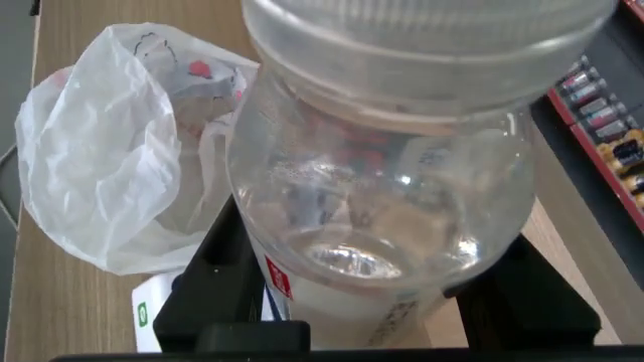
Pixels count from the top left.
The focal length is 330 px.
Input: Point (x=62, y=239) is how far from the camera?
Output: approx. 0.229 metres
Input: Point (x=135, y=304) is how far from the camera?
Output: approx. 0.272 metres
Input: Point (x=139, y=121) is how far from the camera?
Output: approx. 0.282 metres
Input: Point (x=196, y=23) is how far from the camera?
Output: approx. 0.500 metres
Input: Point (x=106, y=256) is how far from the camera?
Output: approx. 0.231 metres
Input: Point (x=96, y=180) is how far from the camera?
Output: approx. 0.257 metres
